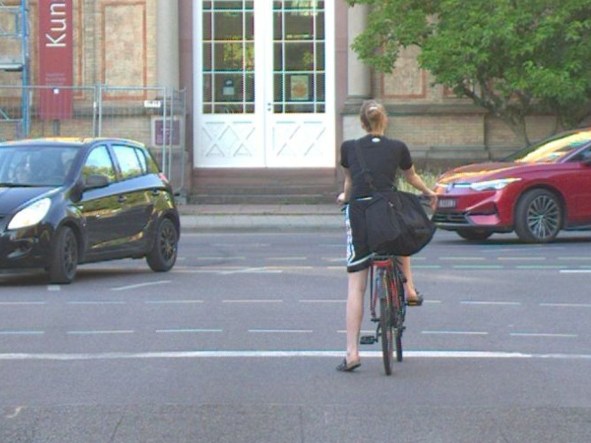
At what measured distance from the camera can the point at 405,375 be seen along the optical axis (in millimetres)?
19239

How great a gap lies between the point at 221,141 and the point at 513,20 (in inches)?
314

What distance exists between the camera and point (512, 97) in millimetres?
56836

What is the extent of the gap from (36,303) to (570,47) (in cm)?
2609

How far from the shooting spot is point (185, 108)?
56344 millimetres

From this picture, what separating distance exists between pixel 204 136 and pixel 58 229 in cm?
2565

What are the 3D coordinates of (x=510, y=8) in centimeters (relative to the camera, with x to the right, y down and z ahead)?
(368, -363, 5234)

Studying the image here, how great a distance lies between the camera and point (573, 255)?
36449 mm

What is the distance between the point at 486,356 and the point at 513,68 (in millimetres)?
32950

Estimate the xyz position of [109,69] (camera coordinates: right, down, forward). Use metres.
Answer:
(-3.48, -2.82, 56.89)

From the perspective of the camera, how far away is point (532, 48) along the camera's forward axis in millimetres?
52088

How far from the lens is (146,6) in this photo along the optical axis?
56.9 m

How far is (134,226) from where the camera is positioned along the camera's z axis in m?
31.6

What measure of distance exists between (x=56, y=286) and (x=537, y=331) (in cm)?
776

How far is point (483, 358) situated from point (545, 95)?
3347 cm

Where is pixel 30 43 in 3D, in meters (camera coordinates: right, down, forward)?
(-4.93, -3.30, 56.98)

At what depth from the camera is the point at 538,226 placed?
3980 cm

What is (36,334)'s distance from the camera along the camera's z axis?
2344 centimetres
